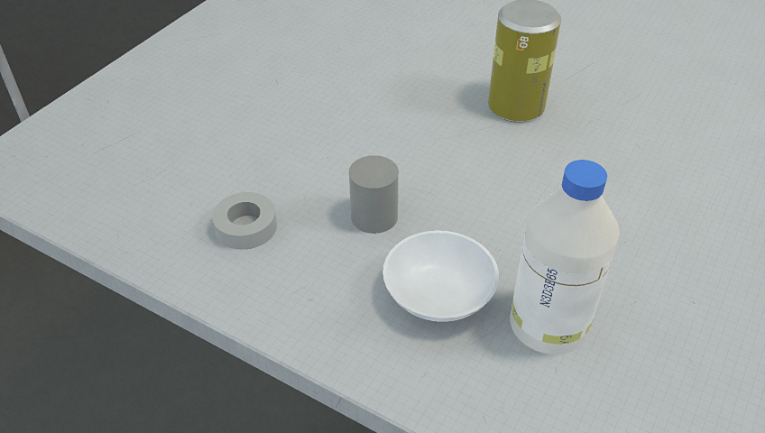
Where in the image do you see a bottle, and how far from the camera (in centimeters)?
[565, 262], 56.1 centimeters

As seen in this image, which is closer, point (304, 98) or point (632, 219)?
point (632, 219)

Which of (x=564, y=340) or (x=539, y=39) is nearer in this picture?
(x=564, y=340)

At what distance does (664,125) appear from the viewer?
860mm

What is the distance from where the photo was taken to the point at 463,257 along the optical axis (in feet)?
2.296

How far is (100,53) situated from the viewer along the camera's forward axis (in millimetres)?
2560

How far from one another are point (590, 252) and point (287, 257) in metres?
0.293

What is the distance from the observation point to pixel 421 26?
3.329ft

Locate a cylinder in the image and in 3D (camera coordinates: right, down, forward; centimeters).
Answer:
(373, 194), at (-0.8, -2.0, 70.5)

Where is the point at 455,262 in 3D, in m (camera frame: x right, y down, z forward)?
(0.067, 0.043, 0.702)

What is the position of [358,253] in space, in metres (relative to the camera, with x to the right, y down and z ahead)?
(-0.023, 0.035, 0.723)

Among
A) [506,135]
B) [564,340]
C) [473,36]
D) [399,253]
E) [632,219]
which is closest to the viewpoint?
[564,340]

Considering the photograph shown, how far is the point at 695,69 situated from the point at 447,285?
18.90 inches

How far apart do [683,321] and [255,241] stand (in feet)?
1.291

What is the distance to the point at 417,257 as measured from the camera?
0.702m

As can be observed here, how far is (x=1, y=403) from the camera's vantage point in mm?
1604

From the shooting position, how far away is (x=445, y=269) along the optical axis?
0.702 m

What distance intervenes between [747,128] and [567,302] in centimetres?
41.1

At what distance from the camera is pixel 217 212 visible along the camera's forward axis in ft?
2.414
